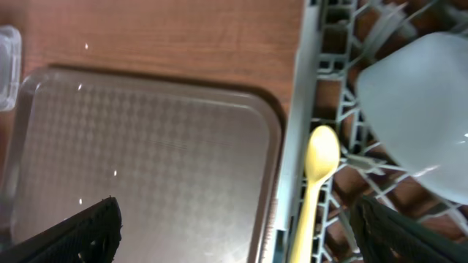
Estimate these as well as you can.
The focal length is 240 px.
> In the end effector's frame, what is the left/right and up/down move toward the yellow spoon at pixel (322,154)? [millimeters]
To line the gripper up with the yellow spoon at pixel (322,154) in its own frame, it should move 85 mm to the right and 42 mm down.
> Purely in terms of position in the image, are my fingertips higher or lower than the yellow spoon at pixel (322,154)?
In the image, the fingertips appear lower than the yellow spoon at pixel (322,154).
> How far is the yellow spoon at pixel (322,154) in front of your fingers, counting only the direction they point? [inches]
The axial distance from the jaws to the yellow spoon at pixel (322,154) is 4.8 in.
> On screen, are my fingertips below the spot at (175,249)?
No.
